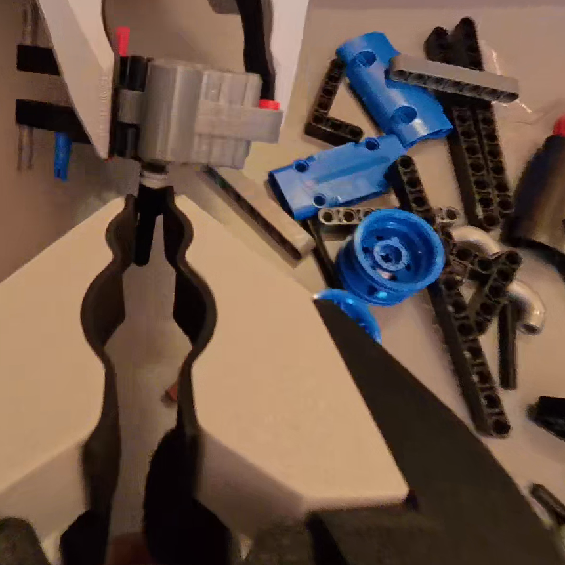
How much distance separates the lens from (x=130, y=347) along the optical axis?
181 mm

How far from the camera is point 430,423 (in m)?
0.081

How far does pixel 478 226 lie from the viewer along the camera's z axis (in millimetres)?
229

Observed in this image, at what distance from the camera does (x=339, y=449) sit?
2.94 inches

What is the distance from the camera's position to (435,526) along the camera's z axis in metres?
0.069

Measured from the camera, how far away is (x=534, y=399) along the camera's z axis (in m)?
0.214

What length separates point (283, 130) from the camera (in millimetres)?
230

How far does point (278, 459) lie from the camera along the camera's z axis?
71 mm
